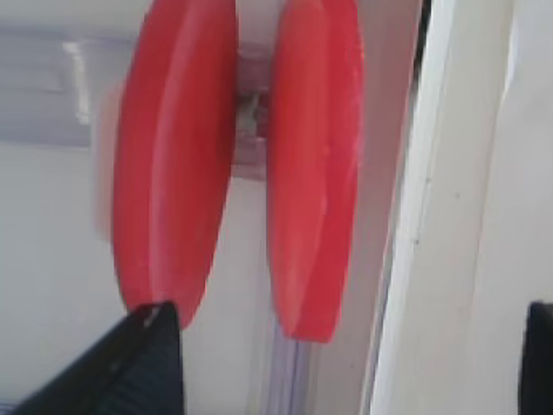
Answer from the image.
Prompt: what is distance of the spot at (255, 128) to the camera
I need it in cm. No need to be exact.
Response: 22cm

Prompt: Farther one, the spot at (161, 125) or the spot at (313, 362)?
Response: the spot at (313, 362)

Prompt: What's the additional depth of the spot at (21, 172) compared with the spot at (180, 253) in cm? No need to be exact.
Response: 8cm

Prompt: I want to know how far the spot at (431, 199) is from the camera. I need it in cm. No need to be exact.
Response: 23cm

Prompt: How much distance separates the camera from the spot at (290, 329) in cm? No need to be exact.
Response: 16cm

